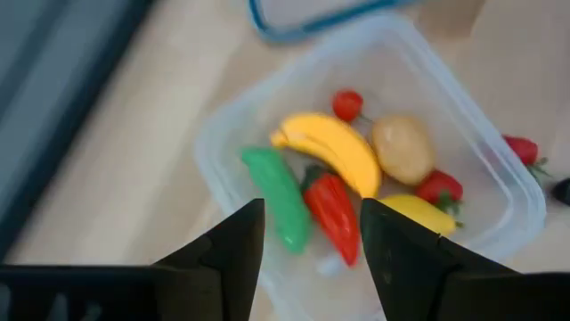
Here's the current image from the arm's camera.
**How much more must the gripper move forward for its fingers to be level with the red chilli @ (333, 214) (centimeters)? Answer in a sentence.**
The remaining forward travel before the fingers are even with the red chilli @ (333, 214) is 9.3 centimeters.

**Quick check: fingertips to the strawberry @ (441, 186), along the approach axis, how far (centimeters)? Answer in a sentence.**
Along the gripper's pointing direction, the strawberry @ (441, 186) lies ahead of the fingertips by 9.0 centimeters.

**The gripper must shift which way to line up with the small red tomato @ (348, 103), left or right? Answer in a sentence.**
From the hand's current position, the small red tomato @ (348, 103) is to the right.

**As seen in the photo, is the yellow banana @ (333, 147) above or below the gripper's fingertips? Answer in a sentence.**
In the photo, the yellow banana @ (333, 147) is above the gripper's fingertips.

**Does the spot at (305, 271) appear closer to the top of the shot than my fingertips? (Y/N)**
N.

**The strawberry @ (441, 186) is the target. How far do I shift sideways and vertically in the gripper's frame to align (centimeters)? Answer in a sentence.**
The alignment correction needed for the strawberry @ (441, 186) in the tool frame is 9.9 centimeters to the right and 3.0 centimeters down.

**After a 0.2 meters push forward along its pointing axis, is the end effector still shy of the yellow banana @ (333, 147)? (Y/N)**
N

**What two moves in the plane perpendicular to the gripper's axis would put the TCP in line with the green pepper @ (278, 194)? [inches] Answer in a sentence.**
To line the gripper up with the green pepper @ (278, 194) in its own frame, it should move 0.7 inches to the left and 1.7 inches down.

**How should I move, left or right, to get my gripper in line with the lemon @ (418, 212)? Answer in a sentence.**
Horizontally, the lemon @ (418, 212) is offset from the gripper to the right.

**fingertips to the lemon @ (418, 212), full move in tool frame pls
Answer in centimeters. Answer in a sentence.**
Measured from the fingertips in the tool frame, the lemon @ (418, 212) lies 7.9 centimeters to the right, 4.3 centimeters down and 7.7 centimeters forward.

